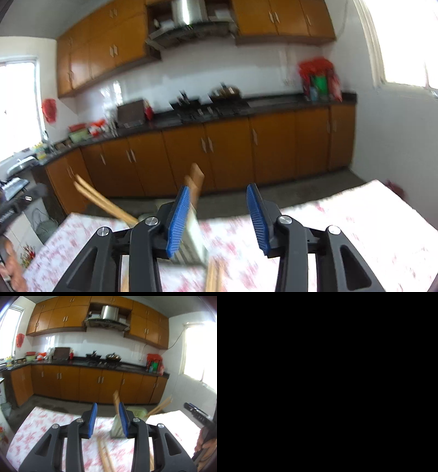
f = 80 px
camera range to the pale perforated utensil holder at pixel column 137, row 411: 0.33 m.
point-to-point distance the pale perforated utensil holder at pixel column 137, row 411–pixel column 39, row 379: 1.78 m.
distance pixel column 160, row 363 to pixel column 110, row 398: 1.51 m.
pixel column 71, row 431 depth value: 0.06 m.
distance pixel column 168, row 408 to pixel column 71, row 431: 2.08 m.
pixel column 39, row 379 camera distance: 1.27 m.
